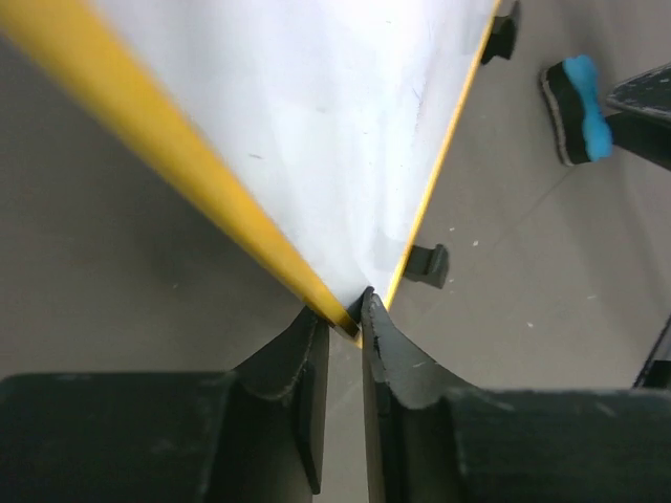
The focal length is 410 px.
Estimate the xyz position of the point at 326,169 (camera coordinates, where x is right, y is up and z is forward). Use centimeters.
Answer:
(-0.4, 2.1, 10.5)

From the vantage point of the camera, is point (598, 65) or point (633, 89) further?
point (598, 65)

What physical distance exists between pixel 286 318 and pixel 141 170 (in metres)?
0.082

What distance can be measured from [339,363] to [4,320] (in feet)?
0.412

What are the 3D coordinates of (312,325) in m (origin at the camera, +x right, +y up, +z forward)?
(-0.008, -0.021, 0.115)

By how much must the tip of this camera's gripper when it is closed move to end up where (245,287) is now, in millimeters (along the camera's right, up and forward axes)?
(-40, 5, 19)

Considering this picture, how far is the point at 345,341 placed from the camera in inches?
7.55

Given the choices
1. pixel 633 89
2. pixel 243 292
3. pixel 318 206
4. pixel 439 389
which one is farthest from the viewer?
pixel 633 89

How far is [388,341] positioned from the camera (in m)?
0.105

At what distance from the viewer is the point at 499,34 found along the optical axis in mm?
233

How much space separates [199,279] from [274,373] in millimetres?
88

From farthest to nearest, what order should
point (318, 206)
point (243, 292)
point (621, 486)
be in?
point (243, 292) → point (318, 206) → point (621, 486)

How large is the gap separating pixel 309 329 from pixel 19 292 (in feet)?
0.316

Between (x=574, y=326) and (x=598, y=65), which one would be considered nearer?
(x=574, y=326)

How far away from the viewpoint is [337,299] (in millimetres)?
123

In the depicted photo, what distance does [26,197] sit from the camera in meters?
0.131

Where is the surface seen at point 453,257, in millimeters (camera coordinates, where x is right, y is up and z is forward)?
(63, -3, 231)

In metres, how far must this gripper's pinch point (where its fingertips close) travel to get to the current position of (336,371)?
0.053

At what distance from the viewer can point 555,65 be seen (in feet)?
0.913

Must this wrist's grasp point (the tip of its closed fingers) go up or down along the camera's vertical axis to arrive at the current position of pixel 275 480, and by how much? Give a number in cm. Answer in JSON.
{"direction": "down", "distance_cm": 1.7}

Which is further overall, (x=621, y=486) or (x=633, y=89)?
(x=633, y=89)

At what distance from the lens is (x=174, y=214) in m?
0.155

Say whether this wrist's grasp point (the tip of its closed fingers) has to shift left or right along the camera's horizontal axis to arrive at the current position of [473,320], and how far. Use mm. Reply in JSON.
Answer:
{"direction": "right", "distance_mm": 76}

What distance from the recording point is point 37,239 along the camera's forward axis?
132mm

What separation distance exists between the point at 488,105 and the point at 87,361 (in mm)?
247

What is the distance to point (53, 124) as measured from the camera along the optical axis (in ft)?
0.446

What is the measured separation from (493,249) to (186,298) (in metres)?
0.179
